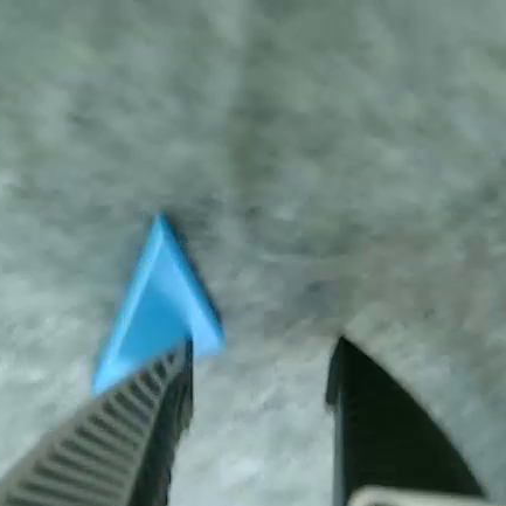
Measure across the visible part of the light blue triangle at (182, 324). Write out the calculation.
Real span ≈ 2.3 cm
Opposite edges: (122, 301), (221, 340)
Span in the image = √((221 − 122)² + (340 − 301)²) = 106 px
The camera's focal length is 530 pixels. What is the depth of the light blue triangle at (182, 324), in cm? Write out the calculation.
Distance from the camera = focal length × real span / span in the image = 530 × 2.3 / 106 = 11.5 cm
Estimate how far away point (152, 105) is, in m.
0.10
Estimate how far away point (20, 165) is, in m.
0.10
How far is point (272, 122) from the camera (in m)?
0.10
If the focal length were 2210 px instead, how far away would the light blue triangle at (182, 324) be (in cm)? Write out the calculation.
Distance from the camera = focal length × real span / span in the image = 2210 × 2.3 / 106 = 48.0 cm
